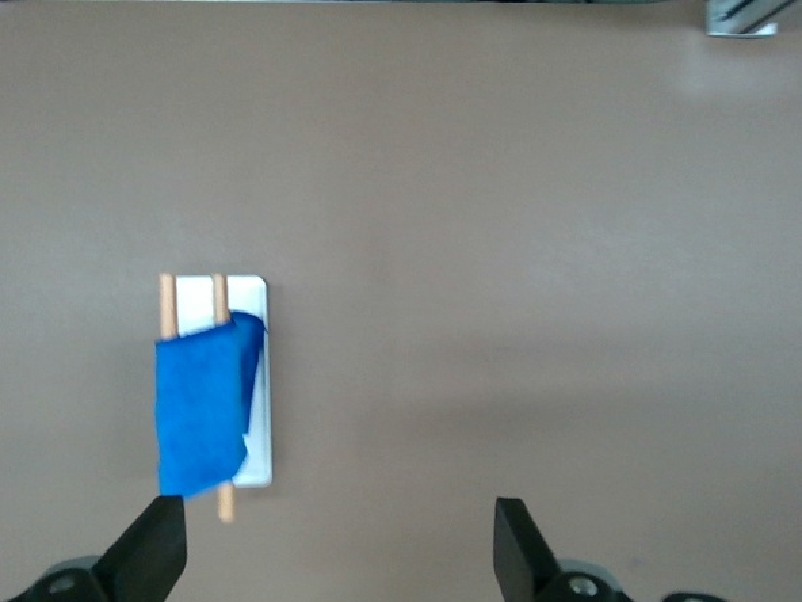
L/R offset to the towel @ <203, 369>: 15 centimetres left
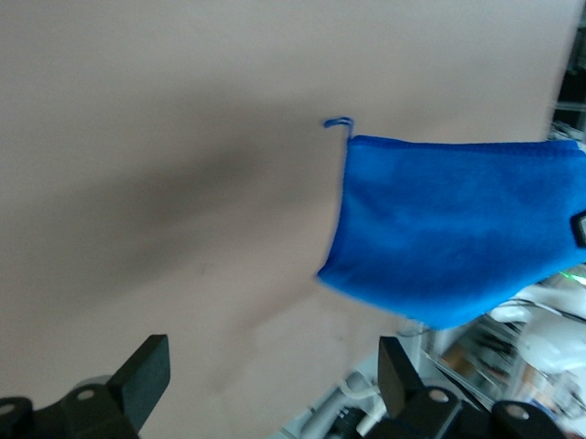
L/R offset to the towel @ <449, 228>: 17 centimetres right
